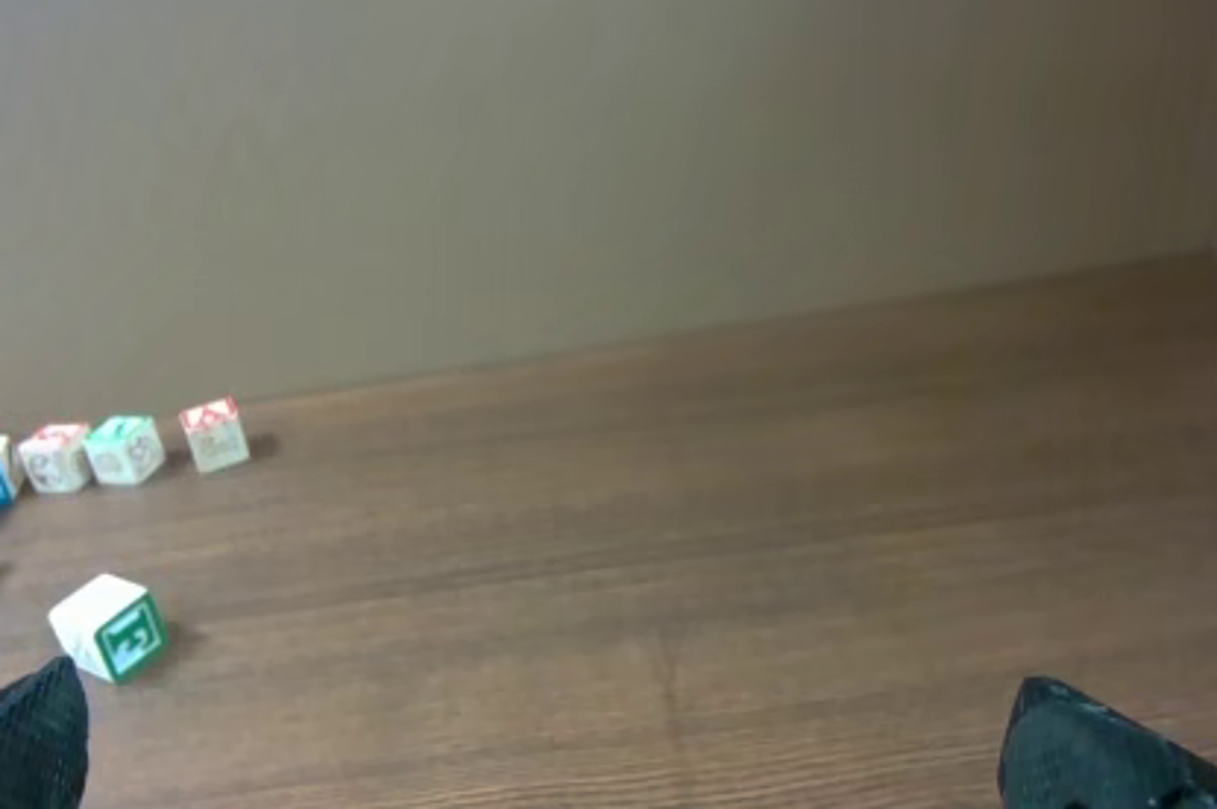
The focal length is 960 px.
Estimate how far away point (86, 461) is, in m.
0.558
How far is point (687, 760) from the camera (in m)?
0.323
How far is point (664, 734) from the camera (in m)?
0.335
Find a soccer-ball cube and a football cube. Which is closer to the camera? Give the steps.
Soccer-ball cube: at (121, 447), depth ≈ 54.7 cm
Football cube: at (107, 622), depth ≈ 38.9 cm
Depths: 38.9 < 54.7
Closer to the camera: football cube
